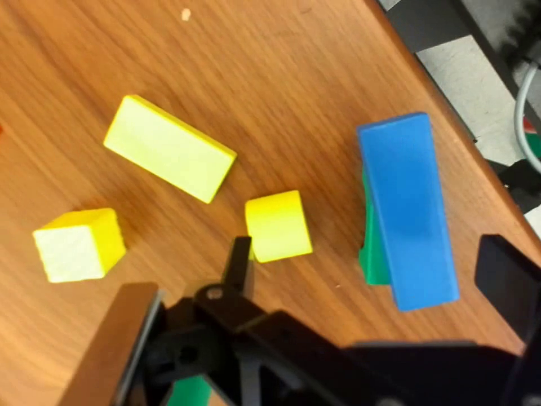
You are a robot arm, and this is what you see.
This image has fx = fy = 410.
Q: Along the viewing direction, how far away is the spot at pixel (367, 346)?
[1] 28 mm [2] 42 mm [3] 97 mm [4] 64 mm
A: 3
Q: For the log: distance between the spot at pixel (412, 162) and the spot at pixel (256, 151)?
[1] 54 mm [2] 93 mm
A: 2
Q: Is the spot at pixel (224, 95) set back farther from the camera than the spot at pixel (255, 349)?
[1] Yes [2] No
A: 1
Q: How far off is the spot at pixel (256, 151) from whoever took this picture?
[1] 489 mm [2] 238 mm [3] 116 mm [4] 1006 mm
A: 2
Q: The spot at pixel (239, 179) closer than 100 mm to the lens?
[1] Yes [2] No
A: 2
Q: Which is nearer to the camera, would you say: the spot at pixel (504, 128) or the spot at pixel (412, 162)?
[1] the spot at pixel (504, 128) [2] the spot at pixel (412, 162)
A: 2
